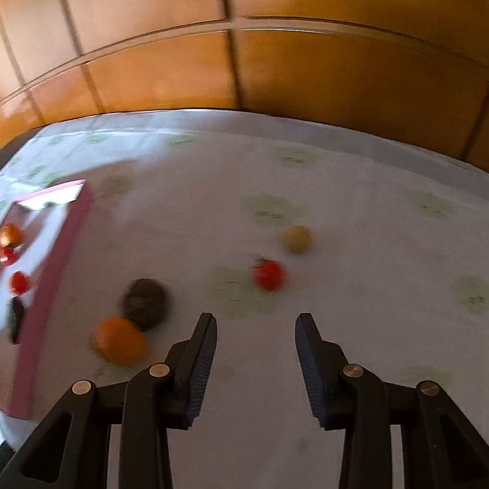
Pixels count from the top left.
Who is nearer to the camera, the dark fruit @ [145, 303] or the small yellow fruit @ [297, 238]?
Answer: The dark fruit
Estimate the camera's range to the red tomato @ [270, 275]. Use centimeters.
Answer: 21.1 cm
Estimate the distance from the camera to the tray @ [50, 294]. Use centimeters.
Answer: 21.9 cm
How wide does the small yellow fruit @ [297, 238] measure (centimeters)?
Answer: 2.8 cm
